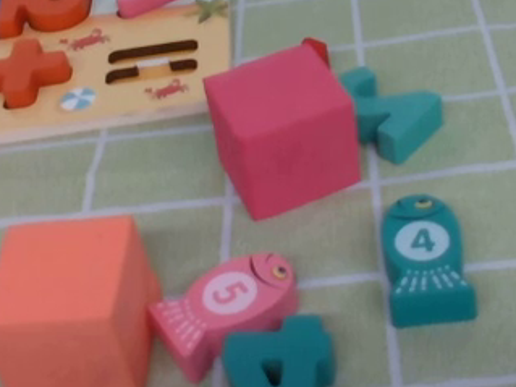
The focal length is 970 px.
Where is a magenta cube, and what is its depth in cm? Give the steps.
Position in the image: (282, 109)
Endpoints: (260, 58), (311, 200)
Size in pixels = √((311 − 260)² + (200 − 58)²) = 151 px
Physical size ≈ 5.2 cm
Distance = focal length × physical size / size in pixels = 970 × 5.2 / 151 = 33.4 cm
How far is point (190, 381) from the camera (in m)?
0.278
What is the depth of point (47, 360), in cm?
26.3
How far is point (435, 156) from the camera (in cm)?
34.3
